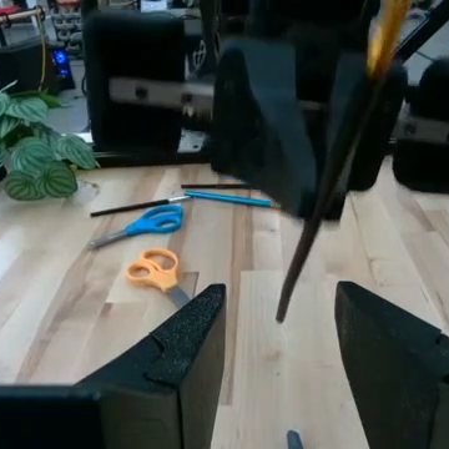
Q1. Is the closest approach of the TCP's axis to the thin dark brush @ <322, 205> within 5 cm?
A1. Yes

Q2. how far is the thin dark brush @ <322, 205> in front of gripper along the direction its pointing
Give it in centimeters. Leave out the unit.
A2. 1.1

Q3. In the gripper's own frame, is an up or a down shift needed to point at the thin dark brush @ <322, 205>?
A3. up

